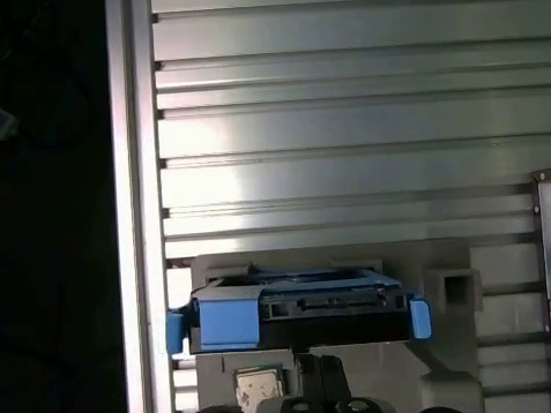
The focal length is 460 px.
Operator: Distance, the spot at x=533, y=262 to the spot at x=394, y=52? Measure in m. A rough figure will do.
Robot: Between the spot at x=533, y=262 and the spot at x=394, y=52, the distance is 0.20m.
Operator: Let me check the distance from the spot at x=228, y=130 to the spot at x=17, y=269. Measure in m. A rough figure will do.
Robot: The spot at x=228, y=130 and the spot at x=17, y=269 sit about 1.06m from each other.
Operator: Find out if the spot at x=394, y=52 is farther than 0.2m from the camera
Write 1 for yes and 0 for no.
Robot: 1
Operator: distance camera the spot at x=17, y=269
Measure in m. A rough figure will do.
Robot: The estimated depth of the spot at x=17, y=269 from the camera is 1.19m.
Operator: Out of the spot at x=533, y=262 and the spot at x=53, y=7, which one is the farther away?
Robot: Of the spot at x=533, y=262 and the spot at x=53, y=7, the camera is farther from the spot at x=53, y=7.
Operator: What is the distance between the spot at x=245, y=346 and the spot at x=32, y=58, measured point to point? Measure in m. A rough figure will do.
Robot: The distance separating the spot at x=245, y=346 and the spot at x=32, y=58 is roughly 1.27m.
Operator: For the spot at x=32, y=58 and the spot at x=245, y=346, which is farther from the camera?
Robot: Of the pair the spot at x=32, y=58 and the spot at x=245, y=346, the one farther out is the spot at x=32, y=58.
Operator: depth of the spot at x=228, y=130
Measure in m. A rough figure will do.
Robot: The spot at x=228, y=130 is at a depth of 0.37m.
